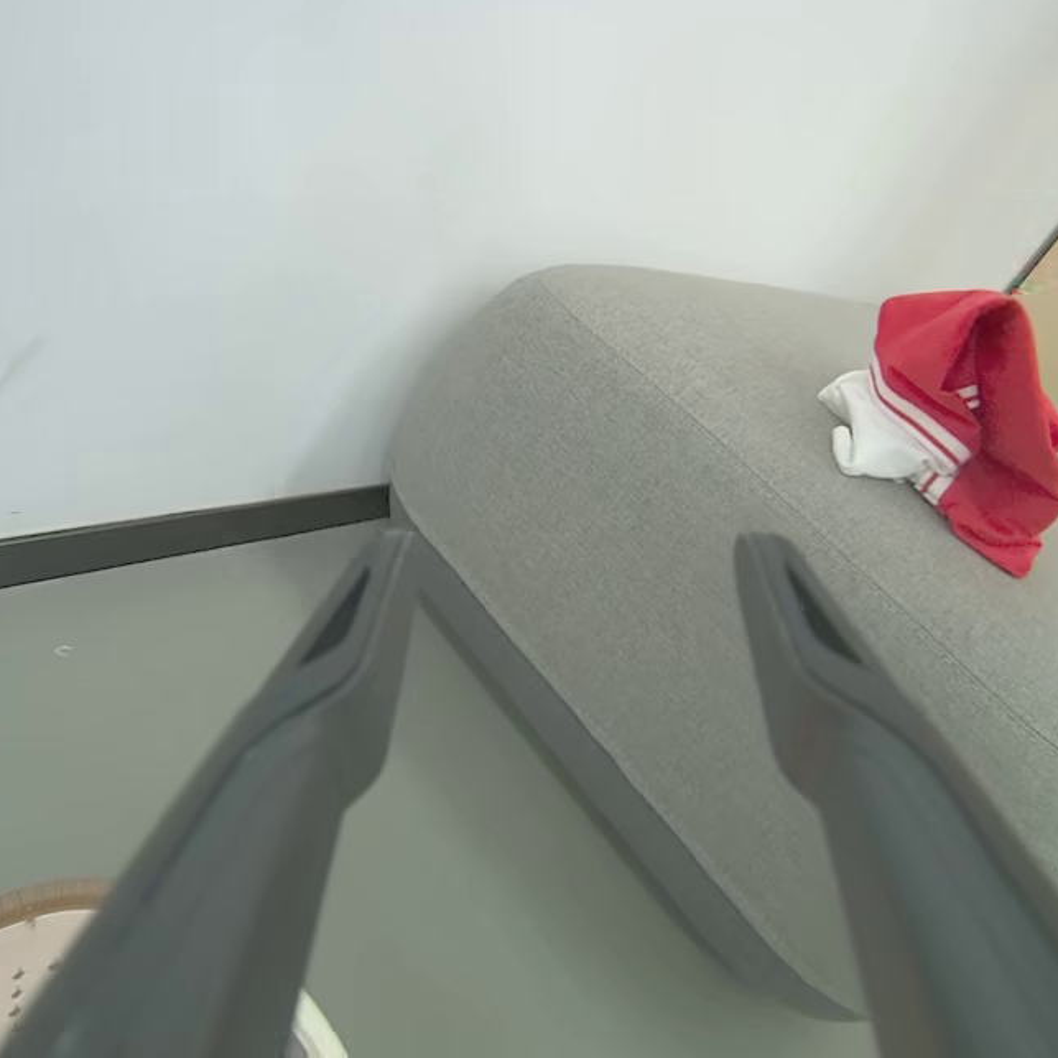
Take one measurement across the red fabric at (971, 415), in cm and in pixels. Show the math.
Actual size ≈ 17.5 cm
Endpoints: (934, 294), (1022, 575)
Size in the image = √((1022 - 934)² + (575 - 294)²) = 294 px
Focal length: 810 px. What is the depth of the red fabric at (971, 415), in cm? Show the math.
Distance = focal length · actual size / size in the image = 810 · 17.5 / 294 = 48.2 cm
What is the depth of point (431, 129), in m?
0.519
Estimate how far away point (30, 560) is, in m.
0.547
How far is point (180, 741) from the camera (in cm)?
52.5
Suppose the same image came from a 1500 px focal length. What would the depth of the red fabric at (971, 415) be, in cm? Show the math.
Distance = focal length · actual size / size in the image = 1500 · 17.5 / 294 = 89.3 cm
